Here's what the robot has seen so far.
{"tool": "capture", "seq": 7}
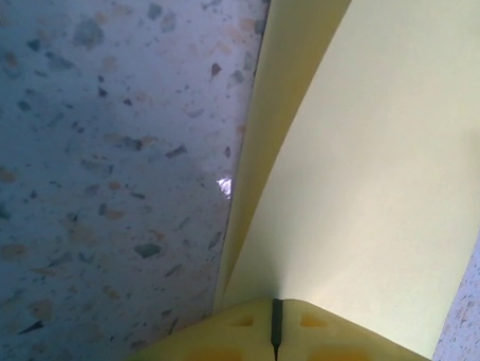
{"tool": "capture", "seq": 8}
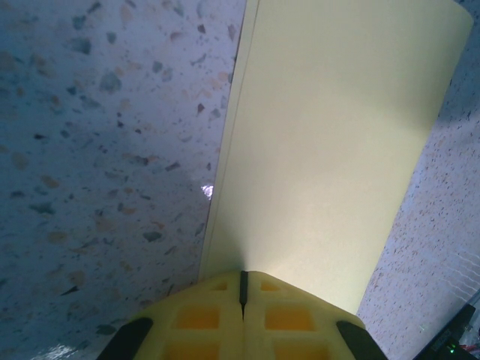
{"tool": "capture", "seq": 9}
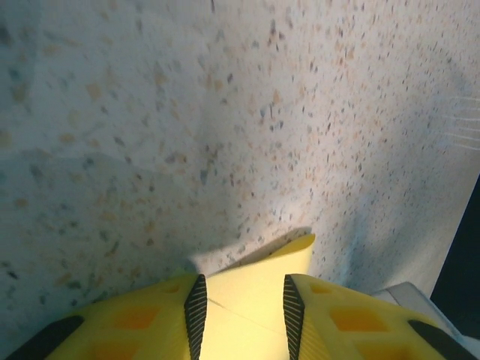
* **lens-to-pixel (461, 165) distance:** 35.5 cm
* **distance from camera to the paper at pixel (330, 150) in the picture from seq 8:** 9.6 cm
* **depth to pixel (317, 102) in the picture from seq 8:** 8.4 cm
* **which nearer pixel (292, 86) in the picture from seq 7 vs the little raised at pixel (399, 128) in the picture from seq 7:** pixel (292, 86) in the picture from seq 7
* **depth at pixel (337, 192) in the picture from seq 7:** 9.0 cm
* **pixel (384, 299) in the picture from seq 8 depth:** 18.9 cm
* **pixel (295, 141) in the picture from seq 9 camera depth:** 10.6 cm
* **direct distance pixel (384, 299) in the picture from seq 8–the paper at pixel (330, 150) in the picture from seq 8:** 14.4 cm
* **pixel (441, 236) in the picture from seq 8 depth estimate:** 21.2 cm
